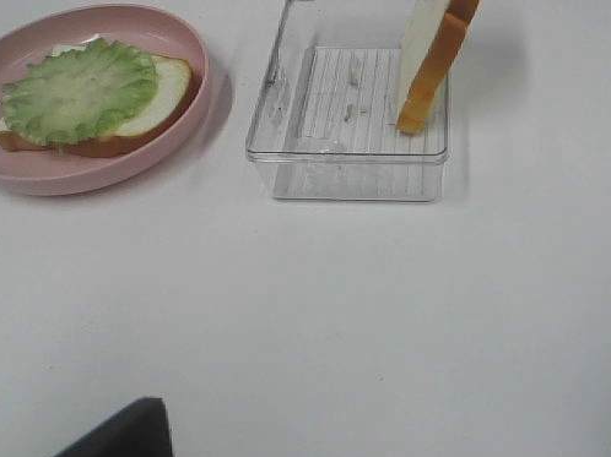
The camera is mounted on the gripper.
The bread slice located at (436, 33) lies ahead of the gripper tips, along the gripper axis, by 0.311 m.
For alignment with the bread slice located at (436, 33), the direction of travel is right.
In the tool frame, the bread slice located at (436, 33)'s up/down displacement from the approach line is 0.074 m up.
